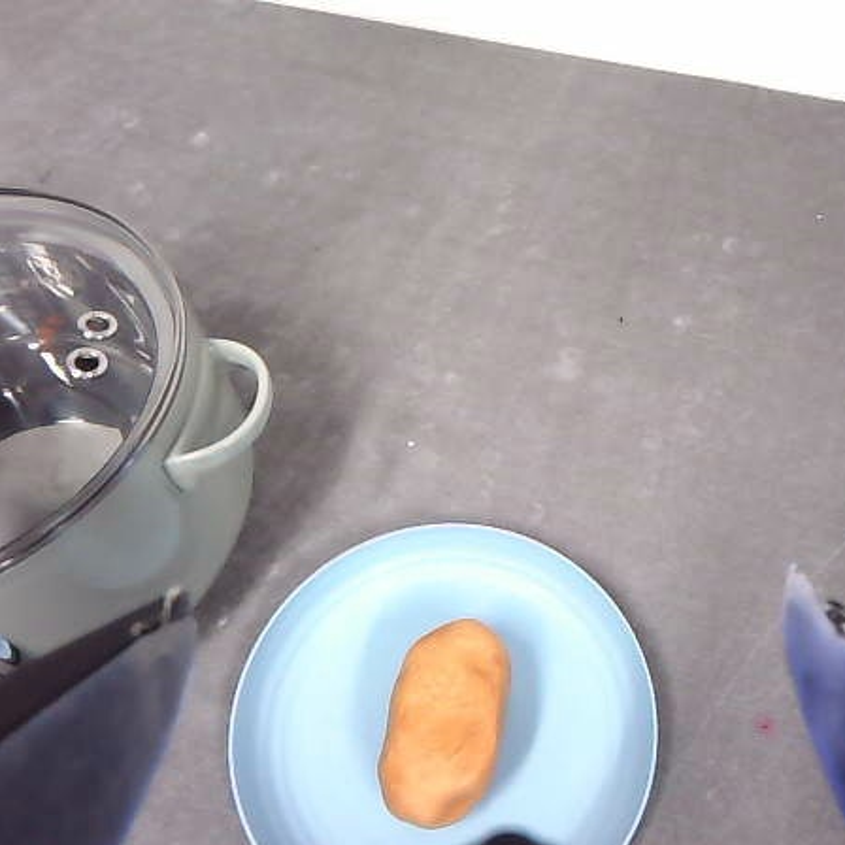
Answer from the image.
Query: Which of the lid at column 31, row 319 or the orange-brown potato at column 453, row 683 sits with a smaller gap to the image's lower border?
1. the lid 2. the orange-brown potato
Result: 2.
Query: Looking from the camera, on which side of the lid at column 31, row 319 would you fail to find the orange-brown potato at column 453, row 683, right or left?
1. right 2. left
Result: 2.
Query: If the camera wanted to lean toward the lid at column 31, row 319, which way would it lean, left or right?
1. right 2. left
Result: 2.
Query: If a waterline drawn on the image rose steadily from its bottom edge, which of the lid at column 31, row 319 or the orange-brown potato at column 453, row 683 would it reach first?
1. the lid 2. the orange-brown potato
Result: 2.
